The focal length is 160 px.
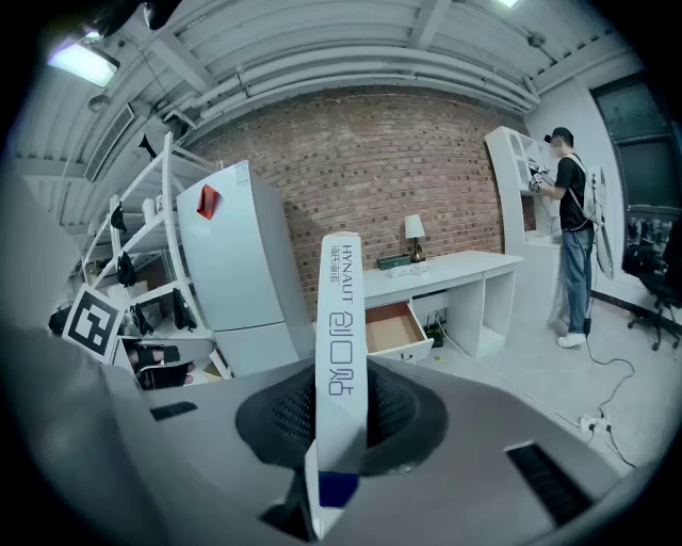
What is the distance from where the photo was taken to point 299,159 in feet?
4.059

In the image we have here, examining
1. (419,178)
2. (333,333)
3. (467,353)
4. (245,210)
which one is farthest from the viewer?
(419,178)

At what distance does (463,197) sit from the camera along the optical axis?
1343 mm

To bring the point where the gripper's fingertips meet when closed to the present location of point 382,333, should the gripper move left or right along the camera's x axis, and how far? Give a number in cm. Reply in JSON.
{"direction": "right", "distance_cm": 23.6}

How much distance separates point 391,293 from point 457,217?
124.4cm

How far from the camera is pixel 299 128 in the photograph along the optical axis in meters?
1.177

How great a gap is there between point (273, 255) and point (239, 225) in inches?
9.55

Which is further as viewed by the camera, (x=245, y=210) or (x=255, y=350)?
(x=255, y=350)

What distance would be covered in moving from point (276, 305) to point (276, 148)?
4.607ft

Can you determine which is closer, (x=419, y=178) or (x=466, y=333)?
(x=466, y=333)

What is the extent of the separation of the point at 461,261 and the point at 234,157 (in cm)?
223.4

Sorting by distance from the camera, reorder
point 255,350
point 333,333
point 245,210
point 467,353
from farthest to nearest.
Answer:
point 467,353 → point 255,350 → point 245,210 → point 333,333

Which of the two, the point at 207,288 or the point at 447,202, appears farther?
the point at 447,202

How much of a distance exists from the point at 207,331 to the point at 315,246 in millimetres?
1056

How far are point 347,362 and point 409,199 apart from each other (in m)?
1.570

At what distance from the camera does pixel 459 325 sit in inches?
47.65

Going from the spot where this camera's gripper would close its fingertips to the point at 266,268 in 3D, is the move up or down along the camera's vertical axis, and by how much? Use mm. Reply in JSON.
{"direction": "up", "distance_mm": 79}

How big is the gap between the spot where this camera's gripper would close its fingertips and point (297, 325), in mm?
1028

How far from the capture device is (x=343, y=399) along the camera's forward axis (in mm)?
70

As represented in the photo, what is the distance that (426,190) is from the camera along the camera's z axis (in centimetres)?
132.5

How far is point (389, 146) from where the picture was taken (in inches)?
48.78

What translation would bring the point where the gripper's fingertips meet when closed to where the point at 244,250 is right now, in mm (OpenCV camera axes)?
(-497, -171, 632)

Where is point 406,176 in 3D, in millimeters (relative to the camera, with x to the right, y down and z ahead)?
(573, -889, 1297)

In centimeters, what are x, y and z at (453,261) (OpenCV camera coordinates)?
(86.5, -9.2, 113.3)

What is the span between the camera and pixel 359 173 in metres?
1.282

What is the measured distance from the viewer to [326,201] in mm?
1319

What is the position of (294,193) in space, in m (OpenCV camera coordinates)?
(-0.431, -0.699, 1.295)
